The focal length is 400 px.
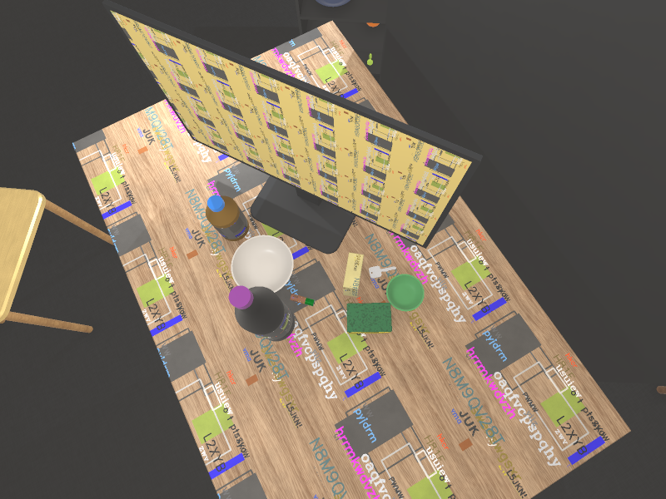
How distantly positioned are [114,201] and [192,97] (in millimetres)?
390

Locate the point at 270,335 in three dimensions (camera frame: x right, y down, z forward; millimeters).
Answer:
(-109, 152, 709)

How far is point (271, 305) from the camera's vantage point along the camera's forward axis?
631 millimetres

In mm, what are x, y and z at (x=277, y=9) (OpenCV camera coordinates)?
(-291, -1261, 2108)

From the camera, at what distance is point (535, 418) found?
76.2cm

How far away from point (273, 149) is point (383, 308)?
0.370m

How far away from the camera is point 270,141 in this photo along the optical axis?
2.263ft

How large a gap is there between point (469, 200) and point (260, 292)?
0.864m

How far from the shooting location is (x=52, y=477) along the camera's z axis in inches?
58.56

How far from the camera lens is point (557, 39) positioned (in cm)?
69.6

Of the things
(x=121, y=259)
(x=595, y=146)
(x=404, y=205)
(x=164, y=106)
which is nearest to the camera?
(x=404, y=205)

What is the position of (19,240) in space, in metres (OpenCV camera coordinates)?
(-0.994, -0.028, 1.273)

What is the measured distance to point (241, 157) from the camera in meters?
0.828

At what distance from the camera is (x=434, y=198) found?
0.590 meters

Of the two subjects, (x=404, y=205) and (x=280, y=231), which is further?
(x=280, y=231)

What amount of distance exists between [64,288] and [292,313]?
1.366 m

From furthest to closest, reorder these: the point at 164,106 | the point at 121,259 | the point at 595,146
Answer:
the point at 164,106
the point at 121,259
the point at 595,146

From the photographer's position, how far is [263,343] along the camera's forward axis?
821 mm

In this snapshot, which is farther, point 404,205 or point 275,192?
point 275,192

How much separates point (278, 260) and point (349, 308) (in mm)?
190

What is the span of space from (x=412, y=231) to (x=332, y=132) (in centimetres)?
26.6

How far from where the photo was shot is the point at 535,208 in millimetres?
982

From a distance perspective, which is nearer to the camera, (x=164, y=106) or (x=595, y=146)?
(x=595, y=146)
